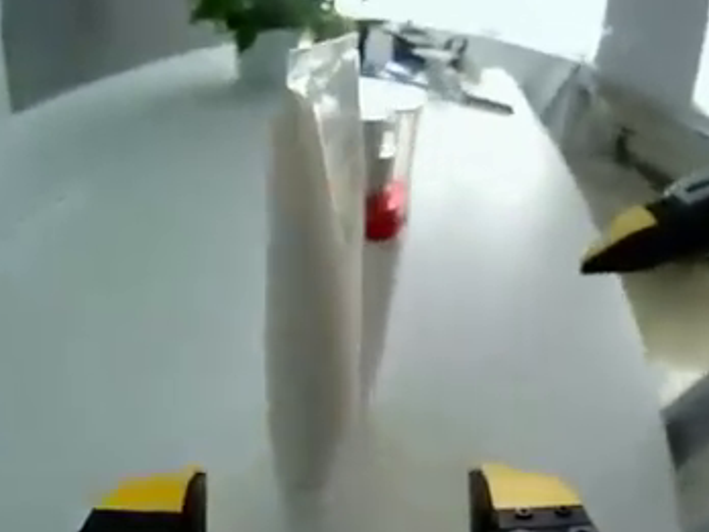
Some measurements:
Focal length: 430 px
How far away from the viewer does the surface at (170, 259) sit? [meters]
0.327 meters, roughly.
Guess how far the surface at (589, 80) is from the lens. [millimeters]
1770 millimeters from the camera.
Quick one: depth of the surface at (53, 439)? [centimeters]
Roughly 18.2 centimeters.
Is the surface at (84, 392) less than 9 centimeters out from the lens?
Nope
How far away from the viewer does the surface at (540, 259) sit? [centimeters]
38.2 centimeters from the camera.
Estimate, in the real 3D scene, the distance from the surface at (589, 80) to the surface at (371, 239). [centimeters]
Close to 219.7 centimeters.
